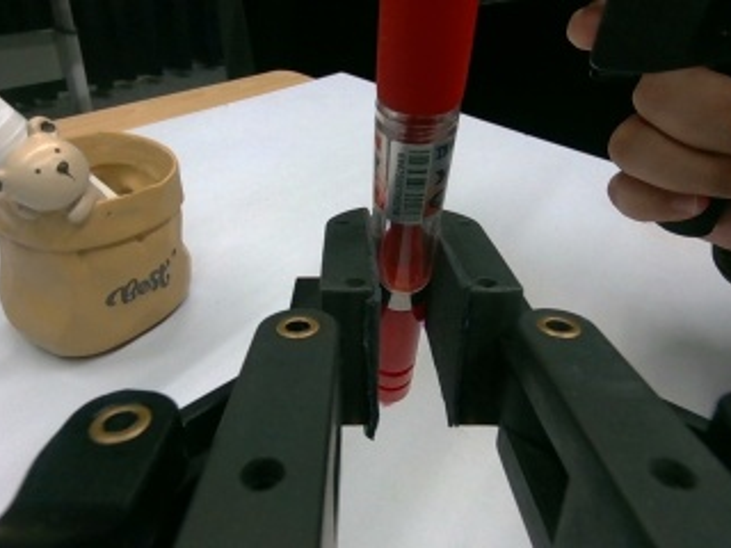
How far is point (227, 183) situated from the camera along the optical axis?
37.5 centimetres

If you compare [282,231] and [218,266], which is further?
[282,231]

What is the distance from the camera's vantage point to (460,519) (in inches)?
7.42

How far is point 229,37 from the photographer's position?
58.15 inches

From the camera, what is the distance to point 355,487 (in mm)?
194

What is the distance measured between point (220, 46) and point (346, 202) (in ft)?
8.771

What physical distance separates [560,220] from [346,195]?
16.9 cm

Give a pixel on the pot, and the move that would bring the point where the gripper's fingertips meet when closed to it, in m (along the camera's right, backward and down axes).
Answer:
(92, 268), offset (-0.121, -0.090, -0.004)

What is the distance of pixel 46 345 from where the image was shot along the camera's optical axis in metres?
0.217

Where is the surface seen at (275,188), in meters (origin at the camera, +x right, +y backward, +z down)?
(-0.069, -0.378, -0.065)

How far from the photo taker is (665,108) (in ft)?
0.542

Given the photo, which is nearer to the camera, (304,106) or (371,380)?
(371,380)

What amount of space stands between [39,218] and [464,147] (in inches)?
15.46

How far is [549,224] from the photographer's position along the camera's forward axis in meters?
0.380

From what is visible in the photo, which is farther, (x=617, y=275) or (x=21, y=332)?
(x=617, y=275)

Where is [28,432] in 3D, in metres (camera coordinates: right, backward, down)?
(-0.135, -0.196, 0.064)

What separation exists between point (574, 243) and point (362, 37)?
1.039 m

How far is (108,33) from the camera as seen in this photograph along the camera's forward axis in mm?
2126
